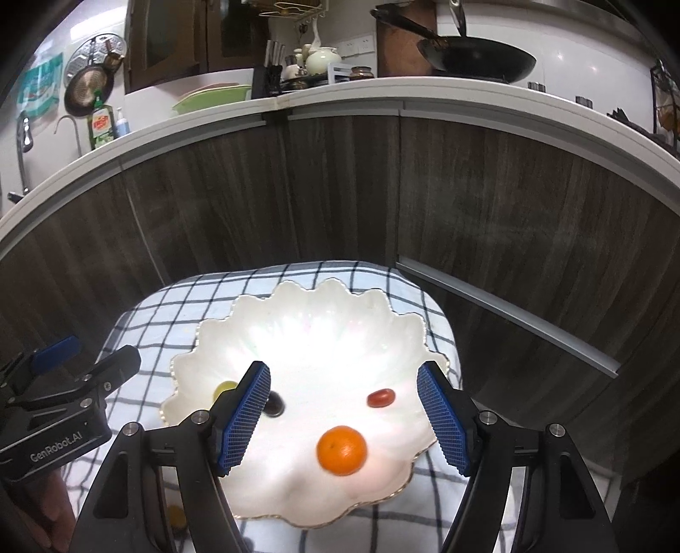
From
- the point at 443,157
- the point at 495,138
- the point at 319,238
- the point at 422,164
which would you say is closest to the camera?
the point at 495,138

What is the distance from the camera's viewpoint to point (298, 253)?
87.7 cm

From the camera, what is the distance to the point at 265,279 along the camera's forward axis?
0.454 metres

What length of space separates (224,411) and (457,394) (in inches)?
3.36

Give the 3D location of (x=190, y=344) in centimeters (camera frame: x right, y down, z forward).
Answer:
(-23.3, 7.8, 34.3)

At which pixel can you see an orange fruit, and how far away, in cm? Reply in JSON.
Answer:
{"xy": [341, 450], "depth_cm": 19.0}

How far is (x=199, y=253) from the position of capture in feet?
1.999

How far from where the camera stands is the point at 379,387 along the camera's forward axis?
274 millimetres

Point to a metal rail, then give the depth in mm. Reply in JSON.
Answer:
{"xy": [506, 315], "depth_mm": 450}

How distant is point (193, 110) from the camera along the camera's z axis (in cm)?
64.1

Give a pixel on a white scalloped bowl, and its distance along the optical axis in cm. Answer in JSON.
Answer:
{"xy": [315, 336], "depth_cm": 33.4}

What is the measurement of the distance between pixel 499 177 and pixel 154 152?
68.4 centimetres

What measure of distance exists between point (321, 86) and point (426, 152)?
0.912ft

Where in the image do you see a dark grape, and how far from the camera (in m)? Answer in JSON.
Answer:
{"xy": [274, 404], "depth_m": 0.247}

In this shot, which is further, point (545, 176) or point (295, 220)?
point (295, 220)

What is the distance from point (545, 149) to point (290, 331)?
1.505 feet

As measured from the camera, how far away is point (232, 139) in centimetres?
53.7

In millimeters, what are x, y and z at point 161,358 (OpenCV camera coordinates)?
(-277, 100, 319)

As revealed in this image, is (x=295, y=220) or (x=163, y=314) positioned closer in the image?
(x=163, y=314)

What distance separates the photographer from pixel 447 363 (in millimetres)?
217

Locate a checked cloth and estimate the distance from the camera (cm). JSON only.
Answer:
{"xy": [145, 315], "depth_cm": 39.1}

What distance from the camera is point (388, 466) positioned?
0.609 ft

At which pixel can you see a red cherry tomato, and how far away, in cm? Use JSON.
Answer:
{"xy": [381, 397], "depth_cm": 25.0}
